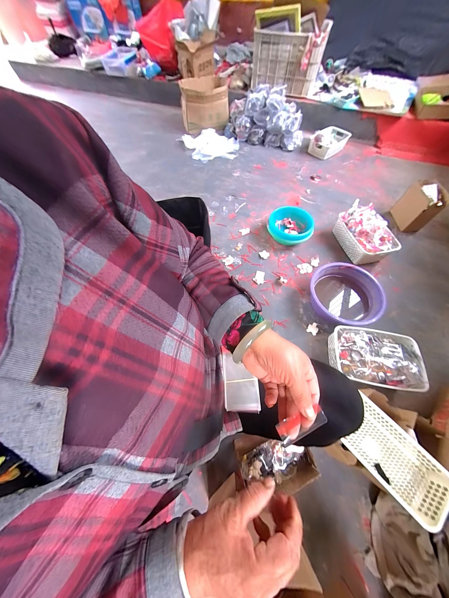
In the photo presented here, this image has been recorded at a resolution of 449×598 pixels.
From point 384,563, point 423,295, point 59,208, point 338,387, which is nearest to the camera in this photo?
point 59,208

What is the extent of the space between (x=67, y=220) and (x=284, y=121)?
1.81m

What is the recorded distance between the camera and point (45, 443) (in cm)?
10.9

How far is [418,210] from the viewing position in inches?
39.07

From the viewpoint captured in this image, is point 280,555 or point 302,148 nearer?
point 280,555

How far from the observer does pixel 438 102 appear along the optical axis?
1.26 meters

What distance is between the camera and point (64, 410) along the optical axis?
111 millimetres

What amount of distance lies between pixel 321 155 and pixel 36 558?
6.511ft

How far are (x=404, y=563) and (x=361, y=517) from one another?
10.2 centimetres

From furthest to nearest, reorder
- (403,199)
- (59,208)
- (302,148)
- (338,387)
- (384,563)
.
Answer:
(302,148), (403,199), (384,563), (338,387), (59,208)

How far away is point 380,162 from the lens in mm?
1413

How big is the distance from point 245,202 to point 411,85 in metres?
1.72

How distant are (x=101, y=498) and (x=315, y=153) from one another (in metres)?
1.96

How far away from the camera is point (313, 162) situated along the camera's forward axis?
4.633ft

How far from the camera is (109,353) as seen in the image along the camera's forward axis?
14.1 centimetres

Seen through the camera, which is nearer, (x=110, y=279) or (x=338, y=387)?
(x=110, y=279)

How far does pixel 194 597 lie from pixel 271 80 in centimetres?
227.9

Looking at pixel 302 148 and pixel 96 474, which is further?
pixel 302 148

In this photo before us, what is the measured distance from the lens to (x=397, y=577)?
1.555 ft

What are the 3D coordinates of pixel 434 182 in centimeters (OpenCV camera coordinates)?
(112.8, -62.3, 101.8)

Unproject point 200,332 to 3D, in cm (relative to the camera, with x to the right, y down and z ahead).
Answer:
(-3.2, 4.4, 24.9)

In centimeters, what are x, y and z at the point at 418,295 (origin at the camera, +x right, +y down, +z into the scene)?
(92.0, -1.7, 89.8)

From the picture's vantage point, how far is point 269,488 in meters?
0.21
